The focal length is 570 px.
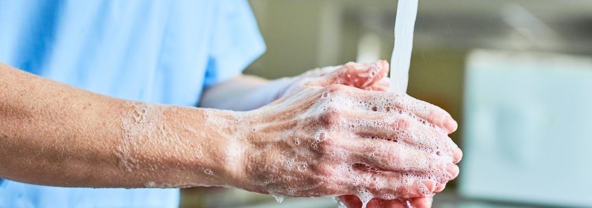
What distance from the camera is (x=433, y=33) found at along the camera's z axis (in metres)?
6.17

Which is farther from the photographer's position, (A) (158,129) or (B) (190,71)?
(B) (190,71)

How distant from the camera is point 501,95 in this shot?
1975mm

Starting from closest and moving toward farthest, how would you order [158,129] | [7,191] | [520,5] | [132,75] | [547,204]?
[158,129] → [7,191] → [132,75] → [547,204] → [520,5]

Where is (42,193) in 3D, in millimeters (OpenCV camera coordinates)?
(-258, 91, 578)

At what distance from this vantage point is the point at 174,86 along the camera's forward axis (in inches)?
28.2

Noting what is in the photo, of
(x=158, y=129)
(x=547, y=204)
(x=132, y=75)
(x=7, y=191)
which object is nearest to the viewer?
(x=158, y=129)

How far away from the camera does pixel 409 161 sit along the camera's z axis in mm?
399

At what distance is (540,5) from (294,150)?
15.5 ft

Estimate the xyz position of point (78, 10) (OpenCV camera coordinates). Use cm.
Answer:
(-22, -10, 58)

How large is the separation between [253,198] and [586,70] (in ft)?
10.5

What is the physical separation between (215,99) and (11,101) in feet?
1.24

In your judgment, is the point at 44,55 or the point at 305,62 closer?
the point at 44,55

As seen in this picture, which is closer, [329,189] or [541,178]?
[329,189]

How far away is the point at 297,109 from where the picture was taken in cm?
42

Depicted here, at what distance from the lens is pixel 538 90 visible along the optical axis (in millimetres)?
1897

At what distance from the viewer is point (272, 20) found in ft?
16.4

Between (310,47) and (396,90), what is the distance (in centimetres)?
446

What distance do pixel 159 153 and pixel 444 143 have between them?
0.66ft

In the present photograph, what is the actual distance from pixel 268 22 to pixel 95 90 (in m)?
4.44

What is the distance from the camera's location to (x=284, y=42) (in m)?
5.05

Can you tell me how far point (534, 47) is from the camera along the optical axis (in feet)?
24.9

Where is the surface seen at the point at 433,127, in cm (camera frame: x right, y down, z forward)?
(10, 2, 42)
